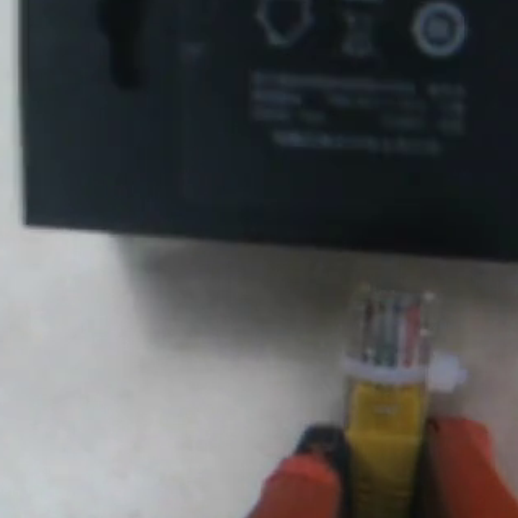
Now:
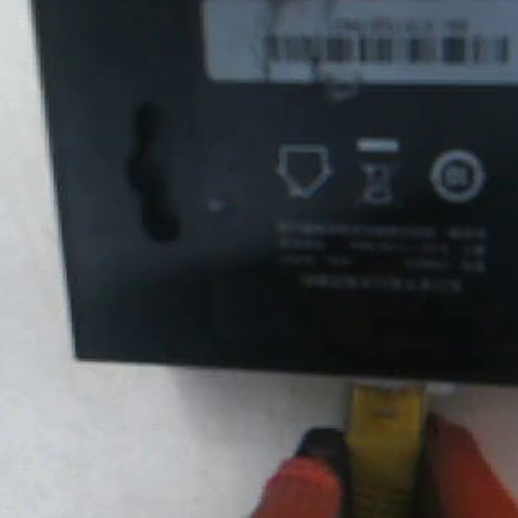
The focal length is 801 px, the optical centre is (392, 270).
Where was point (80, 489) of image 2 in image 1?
[128, 404]
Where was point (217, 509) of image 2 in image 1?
[273, 428]
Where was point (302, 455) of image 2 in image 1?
on the gripper
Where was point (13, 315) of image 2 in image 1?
hidden
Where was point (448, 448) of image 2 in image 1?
on the gripper
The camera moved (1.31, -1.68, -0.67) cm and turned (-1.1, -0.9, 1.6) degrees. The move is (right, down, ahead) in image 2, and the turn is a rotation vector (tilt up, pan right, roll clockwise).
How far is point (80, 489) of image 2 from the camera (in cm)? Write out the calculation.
Match in image 1: (128, 404)
Lens distortion: small
Without the rotation = (128, 404) rotated by (1.1, 0.9, -1.6) degrees = (146, 395)
Parallax in y = 395 − 489 = -94 px
Pixels from centre = 395 − 270 = 125 px
Depth = (focal length × move down − pixels from centre × move ahead) ÷ parallax = (801 × (-1.68) − 125 × (-0.67)) ÷ (-94) = (-1345.68 − (-83.75)) ÷ (-94) = -1261.93 ÷ (-94) = 13.4 cm
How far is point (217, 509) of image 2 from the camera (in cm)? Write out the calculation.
Match in image 1: (273, 428)
Lens distortion: small
Without the rotation = (273, 428) rotated by (1.1, 0.9, -1.6) degrees = (290, 415)
Parallax in y = 415 − 509 = -94 px
Pixels from centre = 415 − 270 = 145 px
Depth = (focal length × move down − pixels from centre × move ahead) ÷ parallax = (801 × (-1.68) − 145 × (-0.67)) ÷ (-94) = (-1345.68 − (-97.15)) ÷ (-94) = -1248.53 ÷ (-94) = 13.3 cm
